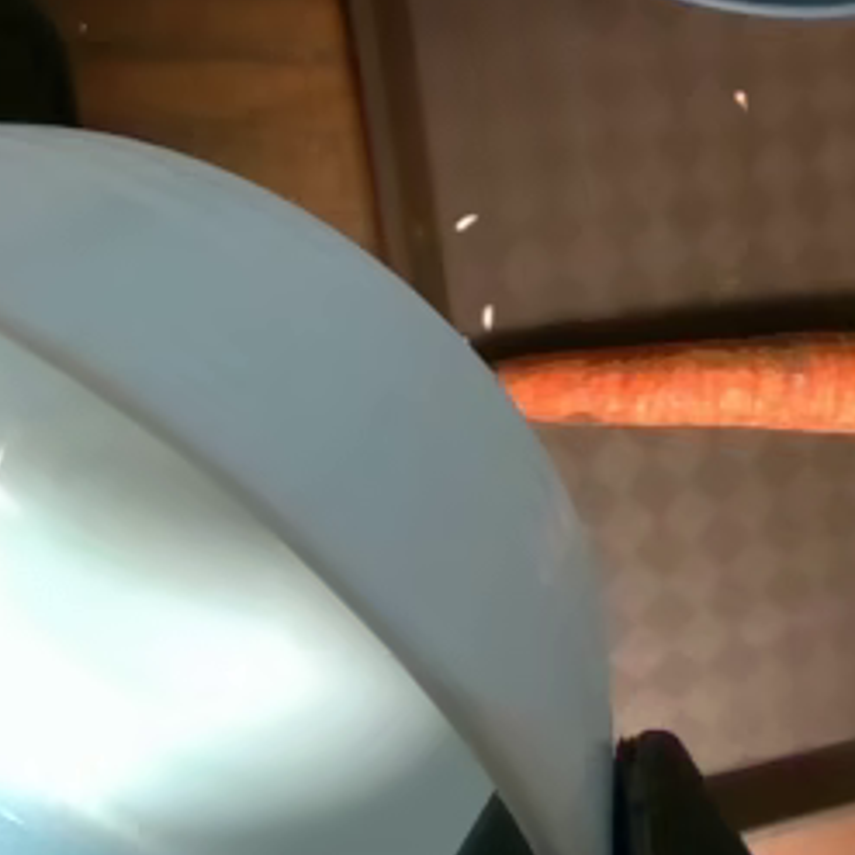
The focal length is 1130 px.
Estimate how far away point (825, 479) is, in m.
0.31
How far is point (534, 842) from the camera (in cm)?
7.0
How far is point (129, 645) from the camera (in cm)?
13.5
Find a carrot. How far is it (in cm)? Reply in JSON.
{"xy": [846, 385], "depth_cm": 28.4}
